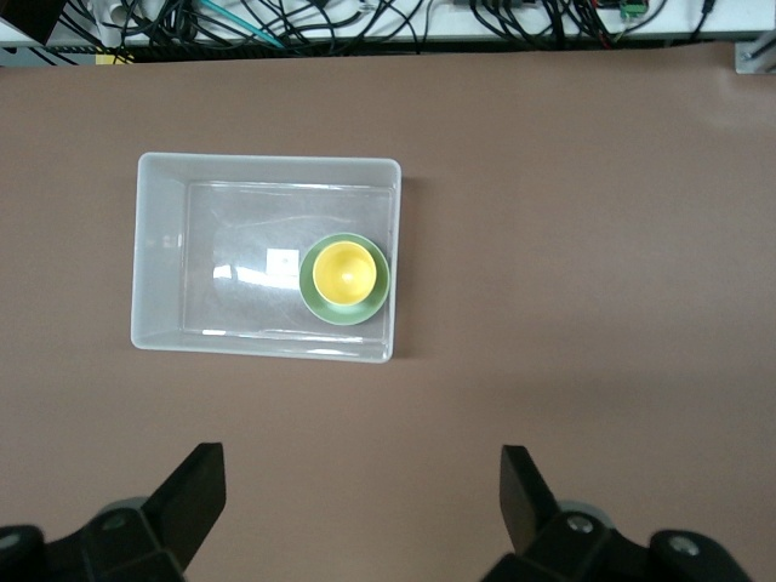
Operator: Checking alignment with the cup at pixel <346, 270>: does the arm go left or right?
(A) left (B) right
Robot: (A) left
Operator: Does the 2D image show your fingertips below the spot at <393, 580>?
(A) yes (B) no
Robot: (B) no
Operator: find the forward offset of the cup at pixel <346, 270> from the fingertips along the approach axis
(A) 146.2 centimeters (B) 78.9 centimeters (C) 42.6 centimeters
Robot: (C) 42.6 centimeters
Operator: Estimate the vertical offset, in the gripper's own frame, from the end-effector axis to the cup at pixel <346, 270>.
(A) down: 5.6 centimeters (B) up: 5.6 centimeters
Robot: (B) up: 5.6 centimeters
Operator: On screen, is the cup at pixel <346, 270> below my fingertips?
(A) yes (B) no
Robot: (B) no
